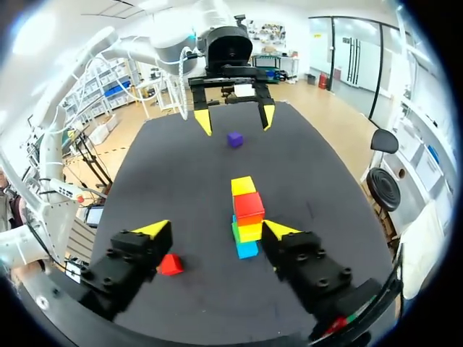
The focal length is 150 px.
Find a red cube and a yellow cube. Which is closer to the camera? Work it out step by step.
Red cube: pixel (249, 212), depth ~ 15.9 cm
Yellow cube: pixel (243, 184), depth ~ 22.2 cm
Comparison: 15.9 < 22.2
Closer to the camera: red cube
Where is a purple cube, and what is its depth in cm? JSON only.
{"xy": [235, 137], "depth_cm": 40.9}
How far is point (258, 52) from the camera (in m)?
3.244
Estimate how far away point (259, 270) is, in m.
0.203
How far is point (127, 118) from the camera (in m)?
2.752
